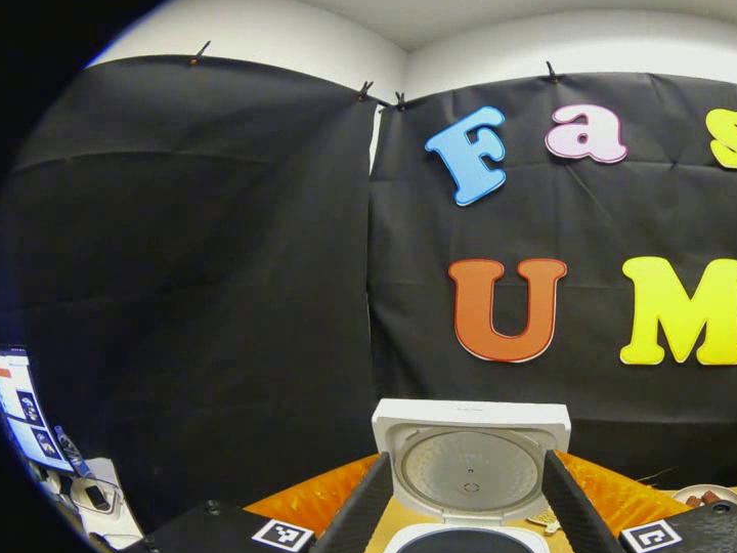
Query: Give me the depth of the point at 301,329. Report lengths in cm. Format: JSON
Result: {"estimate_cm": 85.9}
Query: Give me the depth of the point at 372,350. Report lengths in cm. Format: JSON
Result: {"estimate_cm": 99.5}
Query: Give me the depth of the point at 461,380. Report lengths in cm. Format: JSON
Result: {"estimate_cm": 81.2}
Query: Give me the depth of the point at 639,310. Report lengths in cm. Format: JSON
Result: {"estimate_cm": 54.0}
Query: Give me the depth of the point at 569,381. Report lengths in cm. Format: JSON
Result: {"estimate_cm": 62.3}
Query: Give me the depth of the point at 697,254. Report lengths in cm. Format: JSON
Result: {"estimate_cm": 45.2}
